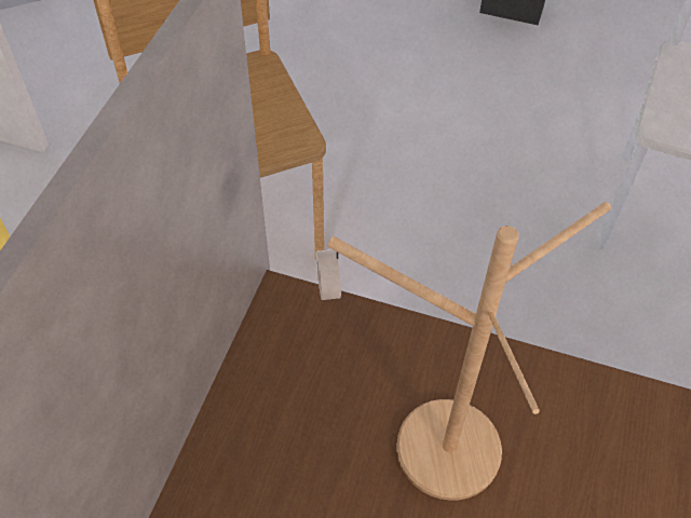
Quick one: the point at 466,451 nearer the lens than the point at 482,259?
yes

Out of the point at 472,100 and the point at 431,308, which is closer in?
point at 431,308

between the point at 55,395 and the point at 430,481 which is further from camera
point at 430,481

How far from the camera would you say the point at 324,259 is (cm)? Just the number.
83.0

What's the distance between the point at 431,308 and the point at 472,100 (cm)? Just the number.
84.6

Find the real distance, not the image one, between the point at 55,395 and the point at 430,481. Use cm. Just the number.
50.6

